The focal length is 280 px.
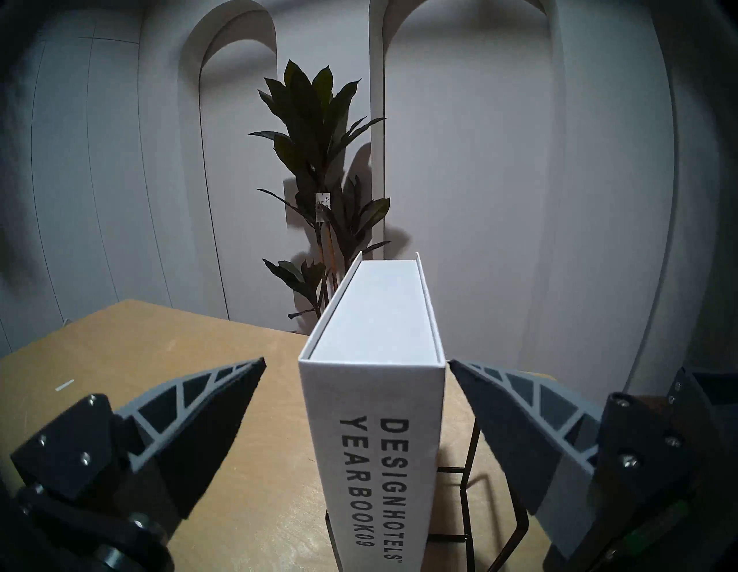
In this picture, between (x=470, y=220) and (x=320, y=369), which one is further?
(x=470, y=220)

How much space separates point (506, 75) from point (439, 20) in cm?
41.1

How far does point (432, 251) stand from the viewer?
1472 mm

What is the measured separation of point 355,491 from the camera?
105mm

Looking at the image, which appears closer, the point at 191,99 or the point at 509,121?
the point at 509,121

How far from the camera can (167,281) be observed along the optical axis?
2045mm

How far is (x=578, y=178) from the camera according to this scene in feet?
3.209

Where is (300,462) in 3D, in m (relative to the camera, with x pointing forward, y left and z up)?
(0.320, 0.075, -0.216)

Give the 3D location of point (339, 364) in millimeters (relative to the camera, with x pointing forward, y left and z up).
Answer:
(85, 7, -25)

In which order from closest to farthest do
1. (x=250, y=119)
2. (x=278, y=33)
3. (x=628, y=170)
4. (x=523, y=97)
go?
1. (x=628, y=170)
2. (x=523, y=97)
3. (x=278, y=33)
4. (x=250, y=119)

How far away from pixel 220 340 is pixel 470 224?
1217 millimetres

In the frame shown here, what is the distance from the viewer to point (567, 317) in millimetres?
1153

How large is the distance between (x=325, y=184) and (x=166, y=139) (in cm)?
123.6

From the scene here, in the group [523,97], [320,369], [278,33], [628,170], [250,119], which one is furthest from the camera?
[250,119]

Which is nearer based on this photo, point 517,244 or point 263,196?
point 517,244

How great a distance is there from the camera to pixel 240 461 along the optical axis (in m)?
0.319

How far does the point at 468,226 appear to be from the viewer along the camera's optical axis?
4.477 ft

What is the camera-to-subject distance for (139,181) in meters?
1.749

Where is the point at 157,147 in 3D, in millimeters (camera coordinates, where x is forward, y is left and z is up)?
(1678, 1393, 927)

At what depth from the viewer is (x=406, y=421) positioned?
0.289 ft

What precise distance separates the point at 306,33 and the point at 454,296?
1.516 m

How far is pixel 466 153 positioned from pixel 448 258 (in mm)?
515

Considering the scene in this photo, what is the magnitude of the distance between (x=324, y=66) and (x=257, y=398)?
4.618ft
